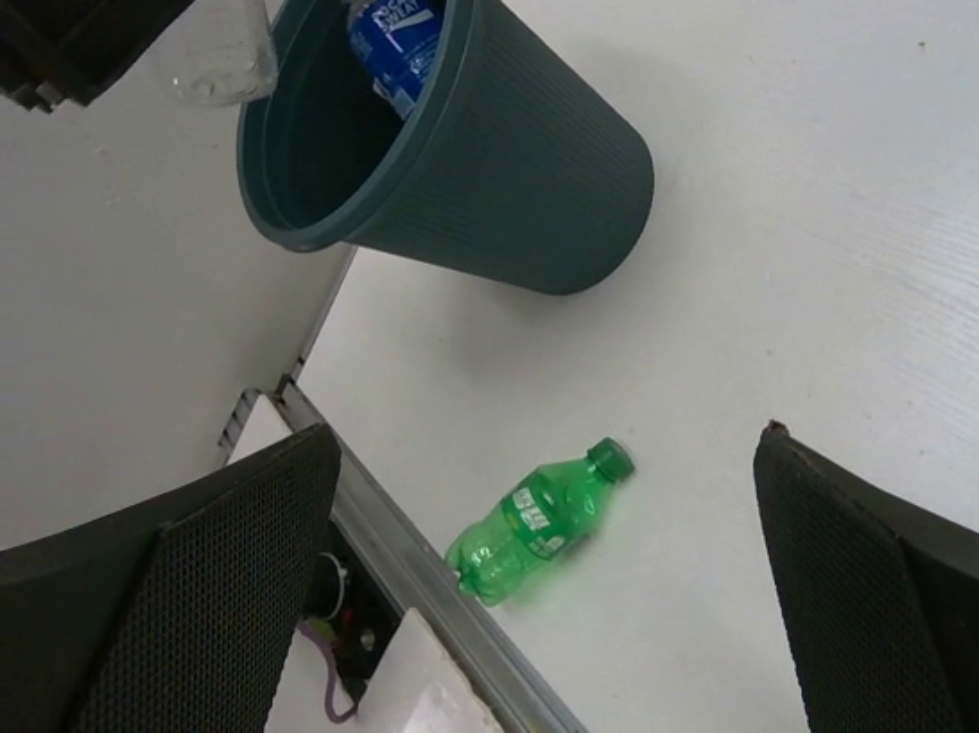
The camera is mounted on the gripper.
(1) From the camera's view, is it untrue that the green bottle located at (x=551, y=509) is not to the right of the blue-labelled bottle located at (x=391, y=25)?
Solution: yes
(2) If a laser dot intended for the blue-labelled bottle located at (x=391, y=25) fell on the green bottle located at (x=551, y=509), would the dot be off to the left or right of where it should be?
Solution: right
